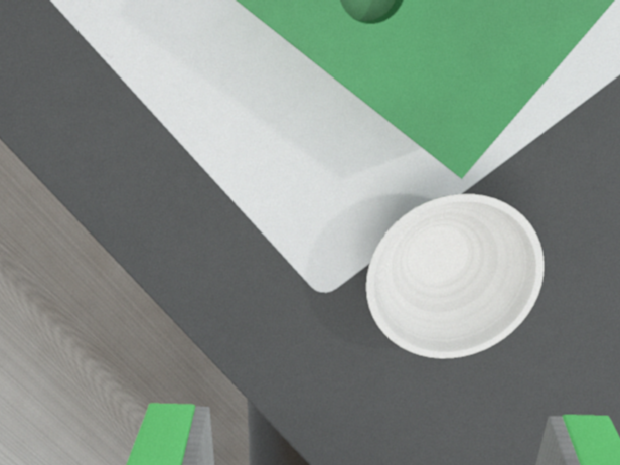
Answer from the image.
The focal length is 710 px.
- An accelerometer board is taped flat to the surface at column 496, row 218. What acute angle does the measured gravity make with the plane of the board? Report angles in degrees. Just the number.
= 36
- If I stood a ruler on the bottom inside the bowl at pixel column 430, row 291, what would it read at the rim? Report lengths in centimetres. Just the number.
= 3.9
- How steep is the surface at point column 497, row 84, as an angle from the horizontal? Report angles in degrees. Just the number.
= 0
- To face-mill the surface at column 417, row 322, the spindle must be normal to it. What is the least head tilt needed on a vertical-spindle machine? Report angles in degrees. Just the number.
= 52
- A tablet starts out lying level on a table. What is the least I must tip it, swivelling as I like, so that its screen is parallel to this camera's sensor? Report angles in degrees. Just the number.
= 22
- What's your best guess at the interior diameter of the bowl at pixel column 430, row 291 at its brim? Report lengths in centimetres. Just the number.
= 10.2
